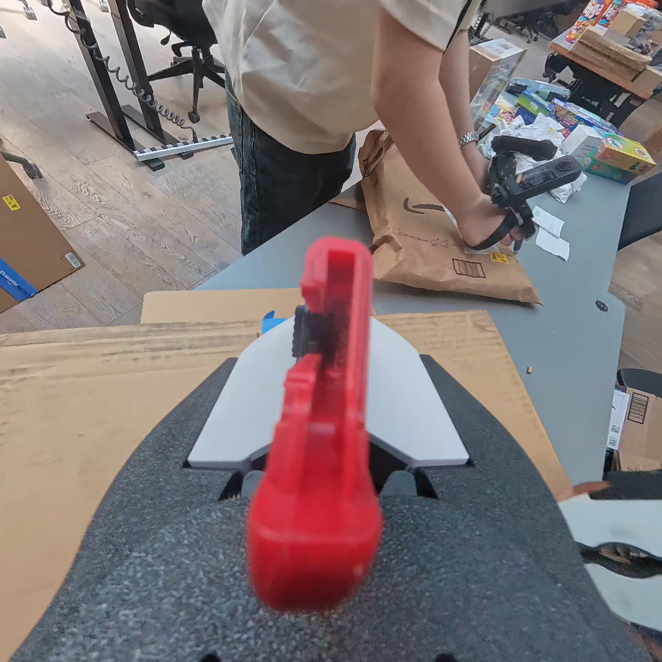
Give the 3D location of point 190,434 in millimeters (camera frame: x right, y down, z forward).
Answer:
(-35, 26, 69)

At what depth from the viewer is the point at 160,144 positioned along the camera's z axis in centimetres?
168.8

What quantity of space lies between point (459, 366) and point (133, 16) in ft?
8.164

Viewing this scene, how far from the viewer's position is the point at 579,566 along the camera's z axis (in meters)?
0.047

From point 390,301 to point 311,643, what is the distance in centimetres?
55.8

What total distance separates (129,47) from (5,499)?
2.059 m

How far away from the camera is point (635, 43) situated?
1833 millimetres

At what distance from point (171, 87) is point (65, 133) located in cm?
83.1

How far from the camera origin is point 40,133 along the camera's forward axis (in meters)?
1.514

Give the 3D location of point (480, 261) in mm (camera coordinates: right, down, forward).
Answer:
(321, -150, 595)

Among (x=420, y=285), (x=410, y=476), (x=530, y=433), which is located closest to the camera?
(x=410, y=476)

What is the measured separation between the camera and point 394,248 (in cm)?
53.0

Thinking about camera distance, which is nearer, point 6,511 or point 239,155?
point 6,511

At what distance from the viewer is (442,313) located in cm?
28.7

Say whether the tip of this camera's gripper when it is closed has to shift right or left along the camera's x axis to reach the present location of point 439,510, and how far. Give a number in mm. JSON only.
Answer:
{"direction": "right", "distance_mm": 21}

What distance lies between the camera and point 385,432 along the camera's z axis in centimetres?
7.0

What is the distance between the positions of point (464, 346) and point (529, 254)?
0.677m

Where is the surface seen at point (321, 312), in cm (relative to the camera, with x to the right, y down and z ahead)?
(-0.3, -0.5, 7.1)

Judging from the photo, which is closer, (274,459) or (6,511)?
(274,459)

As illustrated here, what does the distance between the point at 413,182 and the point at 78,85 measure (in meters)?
2.452

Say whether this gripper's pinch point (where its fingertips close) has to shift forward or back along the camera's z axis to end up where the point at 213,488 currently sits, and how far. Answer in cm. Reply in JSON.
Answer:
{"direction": "back", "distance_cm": 8.6}

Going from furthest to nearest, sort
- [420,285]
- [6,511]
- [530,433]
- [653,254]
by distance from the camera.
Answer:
[653,254], [420,285], [530,433], [6,511]

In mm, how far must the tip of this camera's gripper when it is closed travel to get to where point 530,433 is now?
219

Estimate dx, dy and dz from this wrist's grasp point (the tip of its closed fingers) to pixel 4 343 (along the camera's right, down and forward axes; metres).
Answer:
(-0.227, 0.018, 0.050)

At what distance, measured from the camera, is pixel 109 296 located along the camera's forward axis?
118.2cm

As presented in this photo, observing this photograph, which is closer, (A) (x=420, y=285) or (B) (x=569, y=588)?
(B) (x=569, y=588)

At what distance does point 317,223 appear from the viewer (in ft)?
2.082
